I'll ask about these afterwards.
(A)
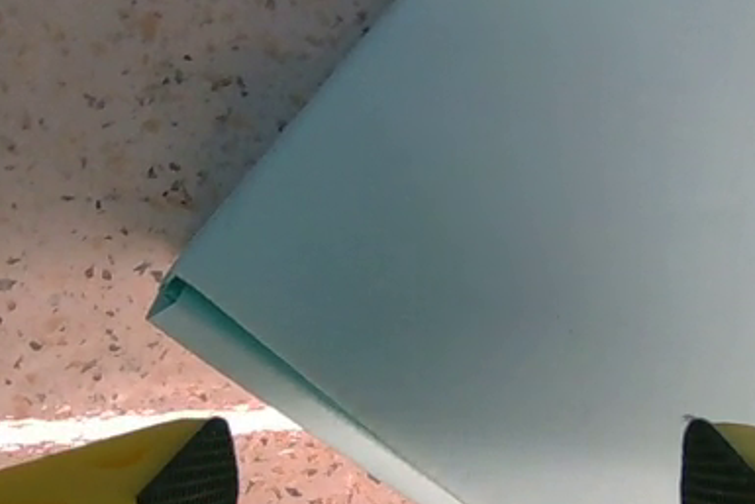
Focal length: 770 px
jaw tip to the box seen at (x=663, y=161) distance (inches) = 2.6
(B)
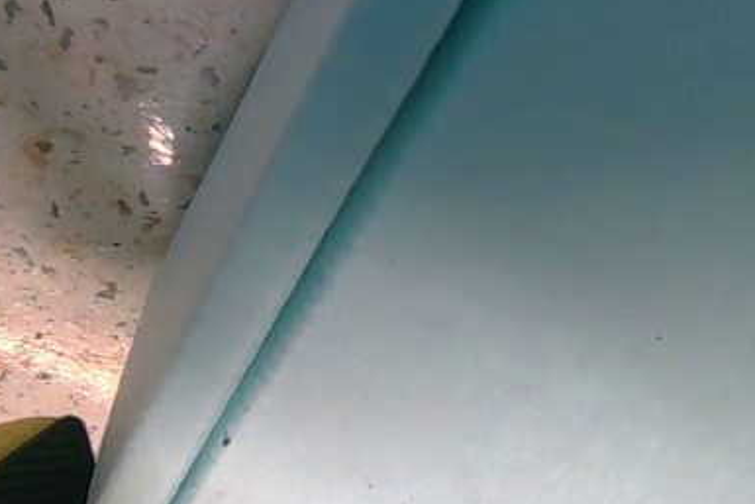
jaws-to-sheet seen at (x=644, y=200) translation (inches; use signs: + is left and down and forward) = [-0.7, -1.5, -0.1]
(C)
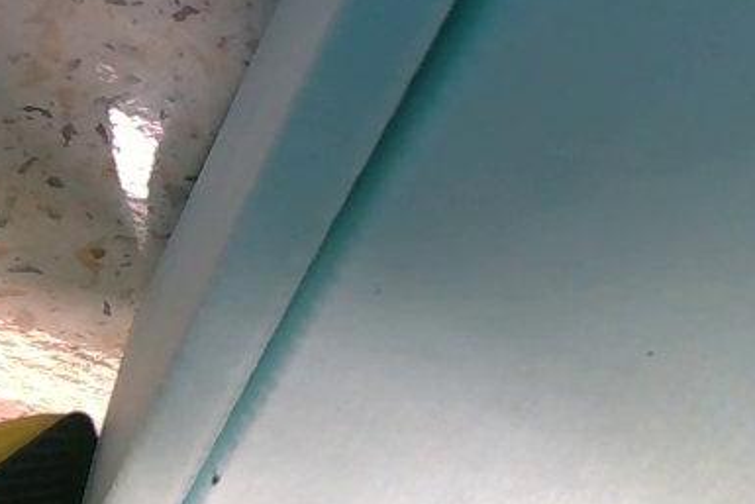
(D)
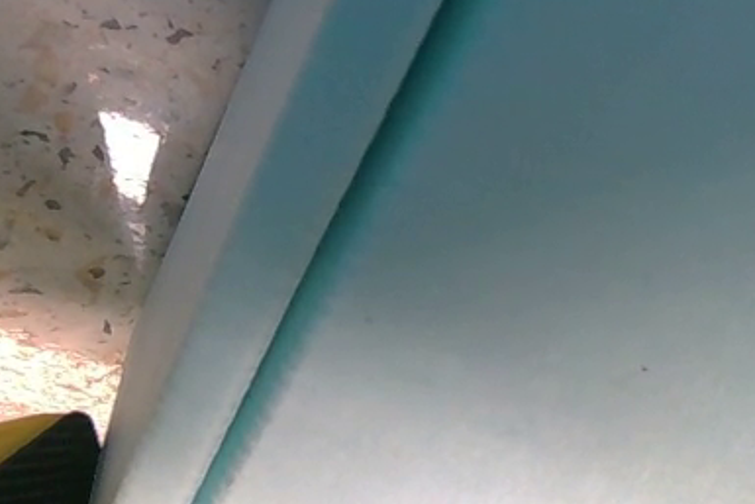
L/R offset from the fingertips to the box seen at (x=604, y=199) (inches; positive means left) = -0.5
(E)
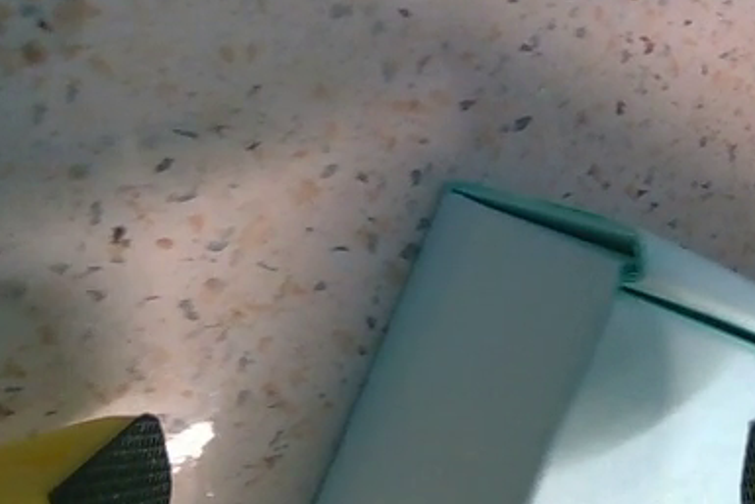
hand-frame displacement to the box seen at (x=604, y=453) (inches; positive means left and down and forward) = [-0.7, 0.0, 0.0]
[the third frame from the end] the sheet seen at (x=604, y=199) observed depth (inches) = 2.6
